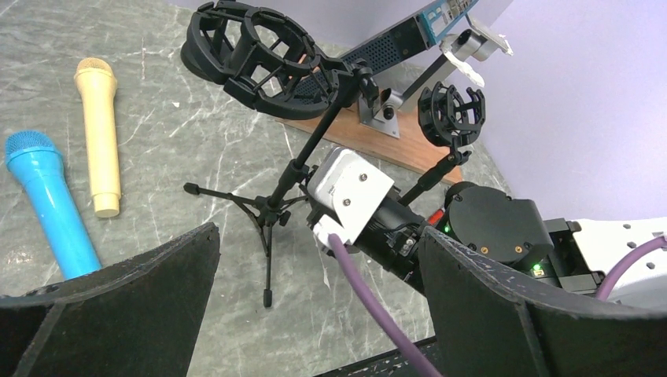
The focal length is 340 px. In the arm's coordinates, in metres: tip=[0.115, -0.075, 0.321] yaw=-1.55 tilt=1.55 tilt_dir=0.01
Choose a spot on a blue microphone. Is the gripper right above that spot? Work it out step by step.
Blue microphone: pixel (33, 157)
Going straight down, the gripper lands at: (199, 360)
Gap right in the picture ≈ -0.225 m
Gap up in the picture ≈ 0.173 m
Picture right, in the arm's axes = (cos(yaw), sin(yaw)) = (cos(-1.55), sin(-1.55)) = (0.021, -1.000)
Picture up, in the arm's axes = (-sin(yaw), cos(yaw)) = (1.000, 0.021)
Move = gap right × picture right + gap up × picture up = -0.225 × (0.021, -1.000) + 0.173 × (1.000, 0.021) = (0.168, 0.229) m
Goal = tip + move = (0.115, -0.075) + (0.168, 0.229) = (0.283, 0.154) m
Distance to move = √(0.168² + 0.229²) = 0.284 m
Lined up (within 0.02 m)? 0.284 ≥ 0.02, so no
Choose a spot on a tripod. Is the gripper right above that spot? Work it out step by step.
Tripod: pixel (271, 204)
Going straight down, the gripper lands at: (199, 360)
Gap right in the picture ≈ 0.036 m
Gap up in the picture ≈ 0.170 m
Picture right, in the arm's axes = (cos(yaw), sin(yaw)) = (cos(-1.55), sin(-1.55)) = (0.021, -1.000)
Picture up, in the arm's axes = (-sin(yaw), cos(yaw)) = (1.000, 0.021)
Move = gap right × picture right + gap up × picture up = 0.036 × (0.021, -1.000) + 0.170 × (1.000, 0.021) = (0.171, -0.032) m
Goal = tip + move = (0.115, -0.075) + (0.171, -0.032) = (0.286, -0.107) m
Distance to move = √(0.171² + (-0.032)²) = 0.174 m
Lined up (within 0.02 m)? 0.174 ≥ 0.02, so no
